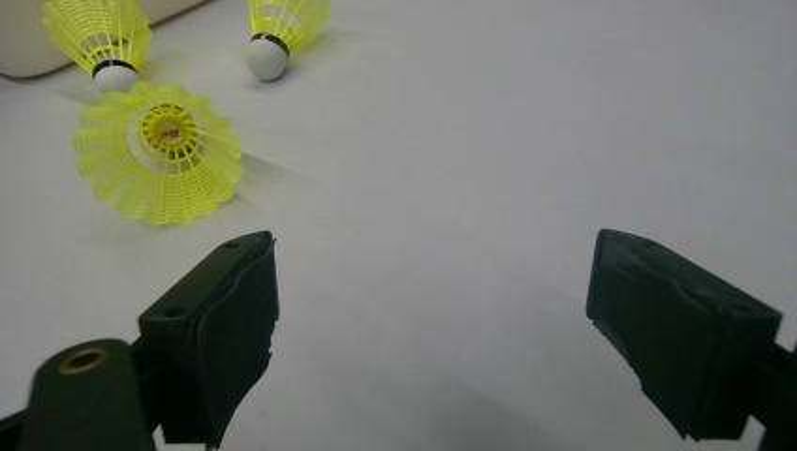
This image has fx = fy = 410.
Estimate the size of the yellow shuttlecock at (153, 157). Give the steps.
Physical span ≈ 6.2 cm
Endpoints: (109, 202), (209, 102)
Span in the image = √((209 − 109)² + (202 − 102)²) = 141 px
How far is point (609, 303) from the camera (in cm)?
8.7
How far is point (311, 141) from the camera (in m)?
0.231
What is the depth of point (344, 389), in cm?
13.5
